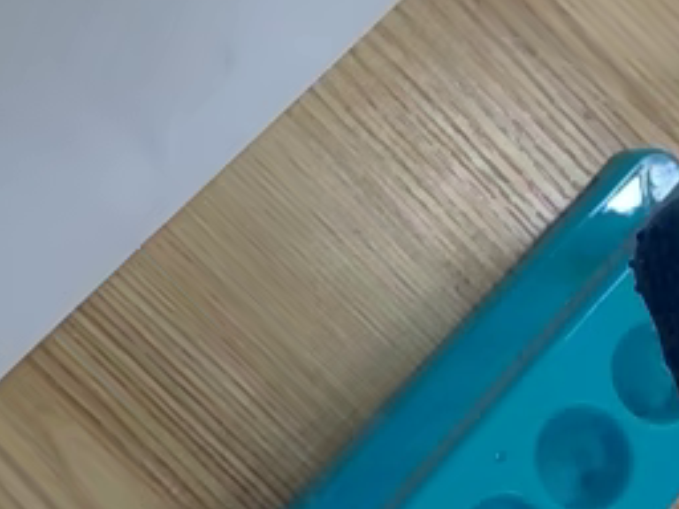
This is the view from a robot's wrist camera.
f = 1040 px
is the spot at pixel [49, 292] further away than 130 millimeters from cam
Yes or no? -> yes
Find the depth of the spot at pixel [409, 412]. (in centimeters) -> 25.2 centimeters
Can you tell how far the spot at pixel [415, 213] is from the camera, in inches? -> 10.7 inches
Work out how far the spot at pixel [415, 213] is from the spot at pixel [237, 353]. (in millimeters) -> 59 millimeters
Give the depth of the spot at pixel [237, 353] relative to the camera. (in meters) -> 0.257 meters
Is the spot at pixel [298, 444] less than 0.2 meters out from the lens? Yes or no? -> no
